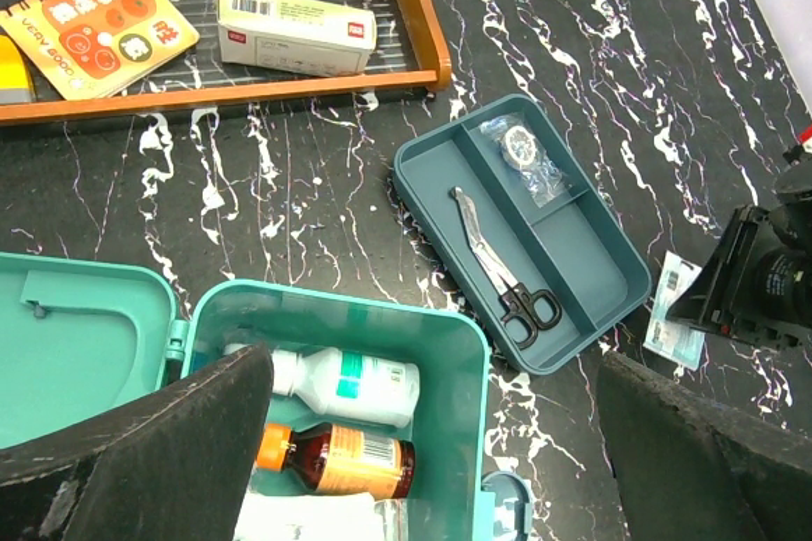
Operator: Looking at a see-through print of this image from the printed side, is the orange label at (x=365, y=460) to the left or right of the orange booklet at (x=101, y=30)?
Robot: right
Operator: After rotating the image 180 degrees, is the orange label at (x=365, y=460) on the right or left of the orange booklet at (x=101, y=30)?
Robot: left
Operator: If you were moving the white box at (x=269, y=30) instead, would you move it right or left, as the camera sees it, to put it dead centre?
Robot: right
